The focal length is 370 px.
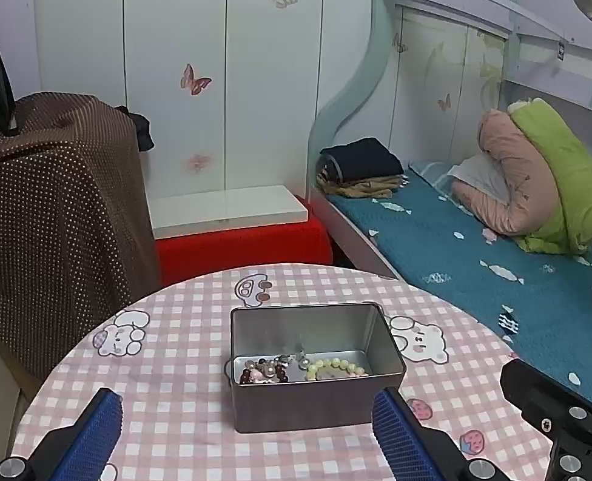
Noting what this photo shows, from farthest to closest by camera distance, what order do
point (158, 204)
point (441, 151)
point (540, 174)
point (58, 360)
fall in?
point (441, 151), point (158, 204), point (540, 174), point (58, 360)

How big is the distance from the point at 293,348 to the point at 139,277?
76.6 centimetres

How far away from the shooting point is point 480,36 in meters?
1.632

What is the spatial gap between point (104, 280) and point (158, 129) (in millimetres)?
844

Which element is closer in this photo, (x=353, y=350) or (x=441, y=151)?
(x=353, y=350)

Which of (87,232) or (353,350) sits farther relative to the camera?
(87,232)

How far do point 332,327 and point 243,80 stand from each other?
134.1 cm

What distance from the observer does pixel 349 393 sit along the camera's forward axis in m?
0.284

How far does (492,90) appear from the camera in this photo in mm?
1809

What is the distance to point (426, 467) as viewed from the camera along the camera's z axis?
75 mm

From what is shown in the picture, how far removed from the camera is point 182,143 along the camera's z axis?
149.7 cm

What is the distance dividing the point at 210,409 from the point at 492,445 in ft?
0.918

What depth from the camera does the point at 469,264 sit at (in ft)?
3.800

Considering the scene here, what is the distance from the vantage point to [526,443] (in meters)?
0.287

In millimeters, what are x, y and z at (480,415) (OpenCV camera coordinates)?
(196, 169, 322)

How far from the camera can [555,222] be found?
122.0 centimetres

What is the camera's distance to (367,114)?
1685mm

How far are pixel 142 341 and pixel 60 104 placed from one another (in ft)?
3.401

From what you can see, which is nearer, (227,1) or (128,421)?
(128,421)

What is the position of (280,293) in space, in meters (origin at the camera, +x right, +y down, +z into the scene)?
(-0.020, 0.068, 0.479)

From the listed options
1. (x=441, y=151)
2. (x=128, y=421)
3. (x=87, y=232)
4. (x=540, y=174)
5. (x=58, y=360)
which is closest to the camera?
(x=128, y=421)

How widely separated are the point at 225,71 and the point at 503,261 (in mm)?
1277

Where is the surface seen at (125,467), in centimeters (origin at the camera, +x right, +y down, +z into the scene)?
(-14.1, 18.8, 24.8)
